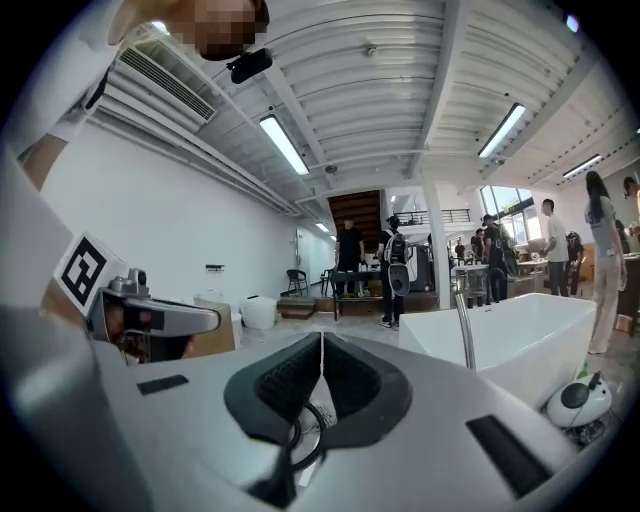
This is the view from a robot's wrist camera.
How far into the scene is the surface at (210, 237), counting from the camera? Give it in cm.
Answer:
198.1 cm
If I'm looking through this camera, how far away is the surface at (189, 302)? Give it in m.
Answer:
1.136 m
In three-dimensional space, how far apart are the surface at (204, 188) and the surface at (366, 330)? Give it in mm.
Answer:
3250 mm
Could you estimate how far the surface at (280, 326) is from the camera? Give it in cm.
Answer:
240.4 cm
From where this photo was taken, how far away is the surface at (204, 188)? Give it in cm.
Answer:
184.7 cm
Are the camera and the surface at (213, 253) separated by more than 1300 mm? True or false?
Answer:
True
